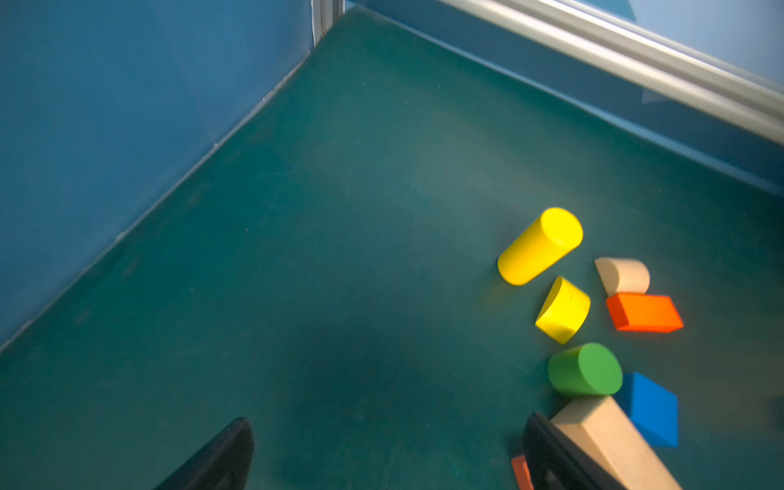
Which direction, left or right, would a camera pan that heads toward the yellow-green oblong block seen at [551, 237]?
right

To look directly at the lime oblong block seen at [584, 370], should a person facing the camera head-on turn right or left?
left

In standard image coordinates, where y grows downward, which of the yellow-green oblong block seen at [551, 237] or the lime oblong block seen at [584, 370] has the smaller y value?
the yellow-green oblong block

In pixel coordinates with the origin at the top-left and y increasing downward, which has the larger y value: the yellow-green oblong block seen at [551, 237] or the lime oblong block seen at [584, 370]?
the lime oblong block

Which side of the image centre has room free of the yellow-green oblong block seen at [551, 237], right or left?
left

